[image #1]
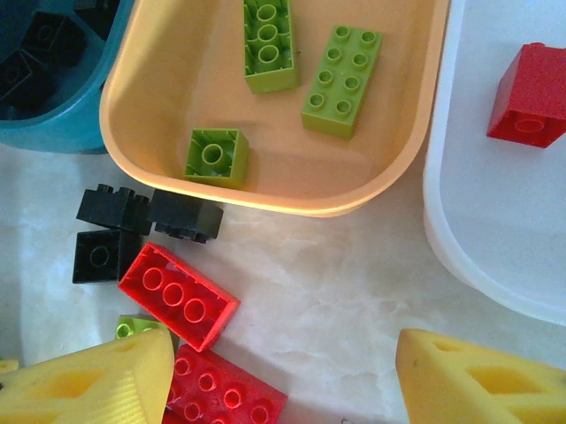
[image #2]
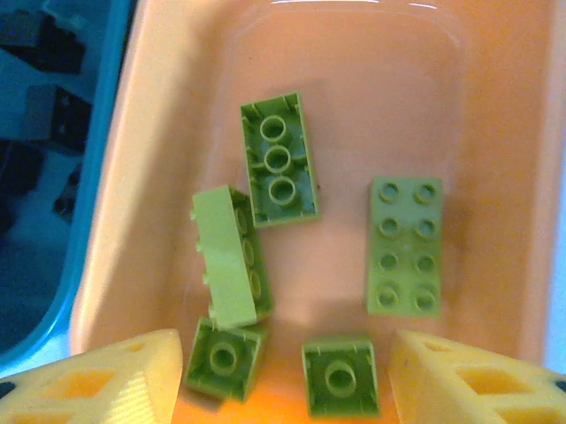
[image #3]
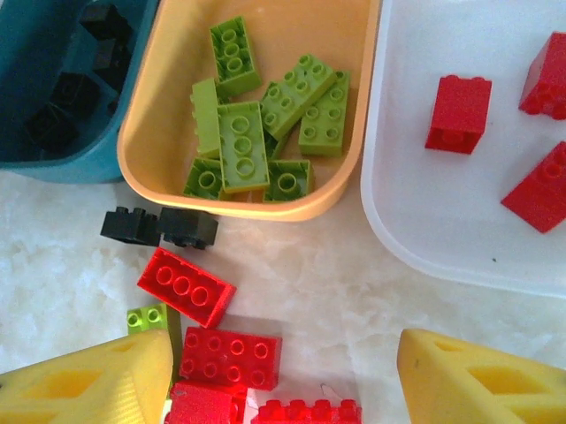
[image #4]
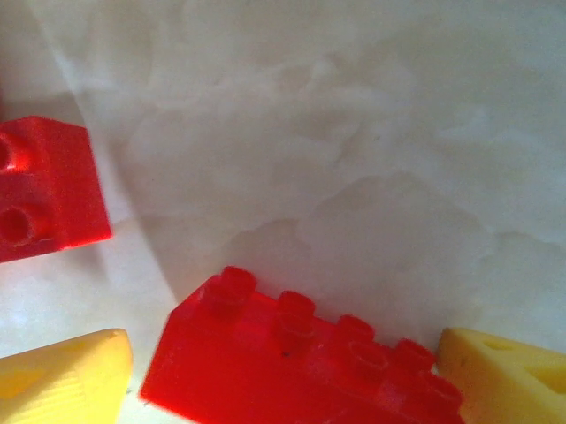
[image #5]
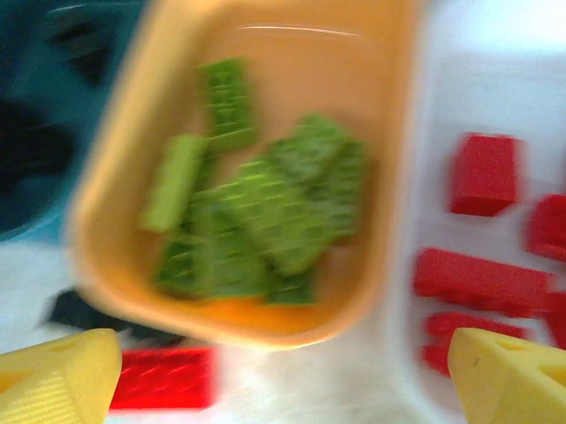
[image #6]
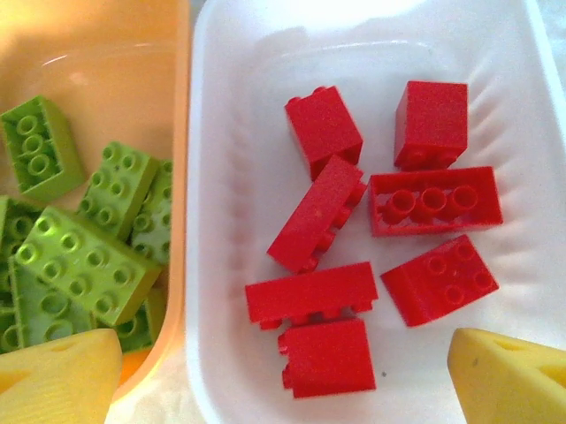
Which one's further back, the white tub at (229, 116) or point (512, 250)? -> white tub at (229, 116)
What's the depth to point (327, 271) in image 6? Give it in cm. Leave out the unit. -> 17.1
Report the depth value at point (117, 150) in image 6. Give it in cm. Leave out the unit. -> 19.4
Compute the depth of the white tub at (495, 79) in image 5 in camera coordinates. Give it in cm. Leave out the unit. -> 24.1
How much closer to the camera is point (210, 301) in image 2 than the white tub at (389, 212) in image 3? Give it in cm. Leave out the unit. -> 5.4
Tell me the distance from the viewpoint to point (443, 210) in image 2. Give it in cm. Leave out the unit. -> 17.2
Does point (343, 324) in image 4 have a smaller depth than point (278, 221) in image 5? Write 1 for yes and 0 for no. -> 1
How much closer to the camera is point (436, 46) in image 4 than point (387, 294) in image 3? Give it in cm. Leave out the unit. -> 14.5
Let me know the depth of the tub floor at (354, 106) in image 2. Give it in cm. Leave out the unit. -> 18.8
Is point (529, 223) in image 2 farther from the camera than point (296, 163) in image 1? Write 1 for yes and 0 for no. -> 0
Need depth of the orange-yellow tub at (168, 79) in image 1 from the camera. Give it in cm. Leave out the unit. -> 22.1
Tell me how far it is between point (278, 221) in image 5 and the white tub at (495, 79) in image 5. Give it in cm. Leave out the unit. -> 19.0
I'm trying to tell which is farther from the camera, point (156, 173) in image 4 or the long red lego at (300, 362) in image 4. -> point (156, 173) in image 4
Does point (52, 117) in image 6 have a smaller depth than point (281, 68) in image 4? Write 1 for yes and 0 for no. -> 0
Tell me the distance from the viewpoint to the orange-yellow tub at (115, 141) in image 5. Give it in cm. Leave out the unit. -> 19.8
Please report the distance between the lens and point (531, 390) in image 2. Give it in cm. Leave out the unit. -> 6.2
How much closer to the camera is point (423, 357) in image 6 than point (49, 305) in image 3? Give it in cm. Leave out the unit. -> 10.3
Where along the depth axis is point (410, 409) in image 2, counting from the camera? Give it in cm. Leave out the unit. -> 8.0
